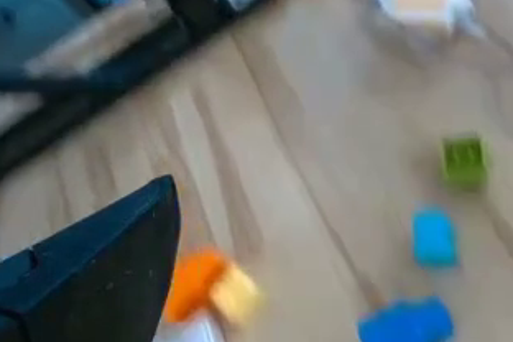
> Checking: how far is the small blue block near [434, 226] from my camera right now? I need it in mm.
375 millimetres, roughly.
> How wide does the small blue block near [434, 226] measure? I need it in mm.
I'd estimate 30 millimetres.
